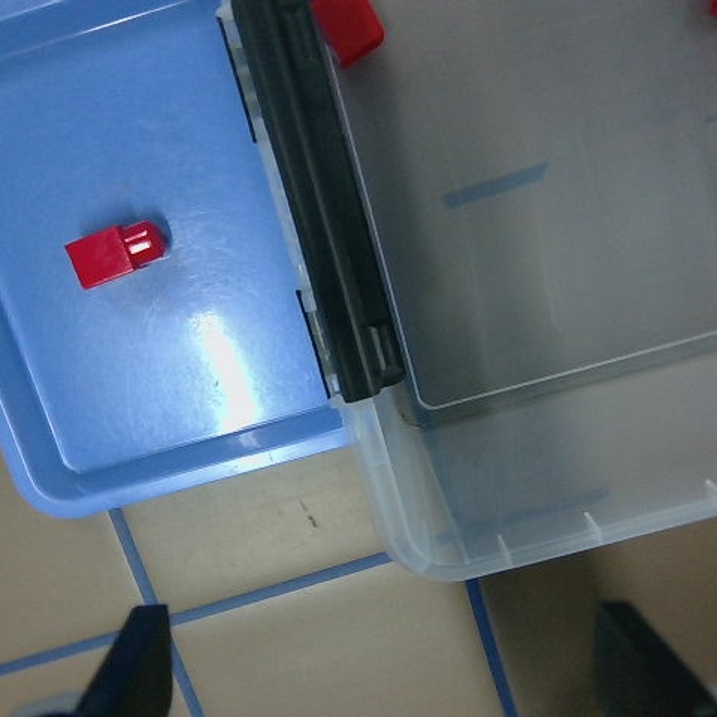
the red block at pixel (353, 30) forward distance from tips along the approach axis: 27.8 centimetres.
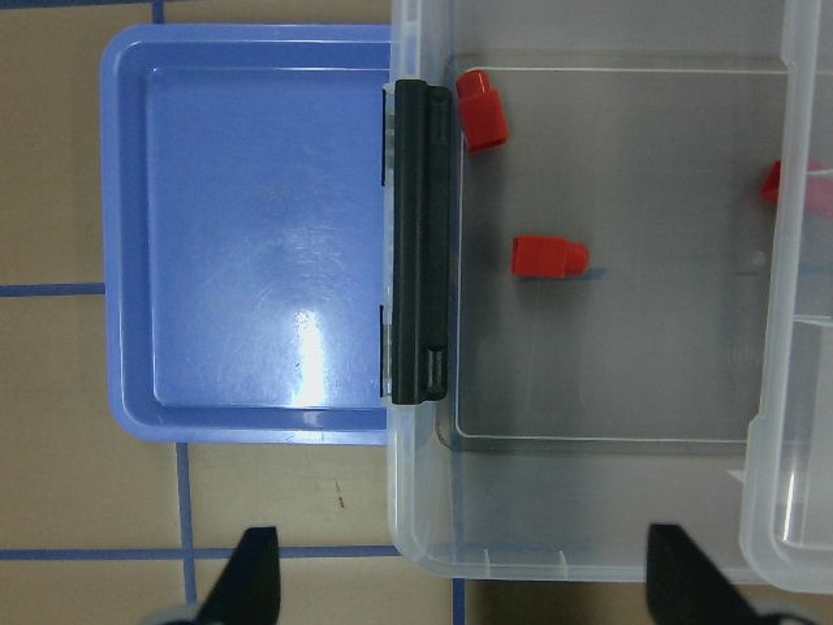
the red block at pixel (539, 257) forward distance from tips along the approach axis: 31.4 centimetres.
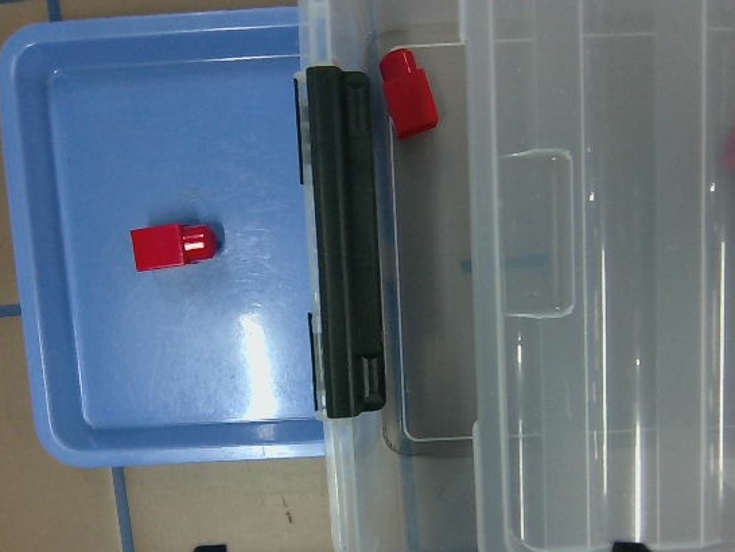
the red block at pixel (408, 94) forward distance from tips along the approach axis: 30.1 centimetres.
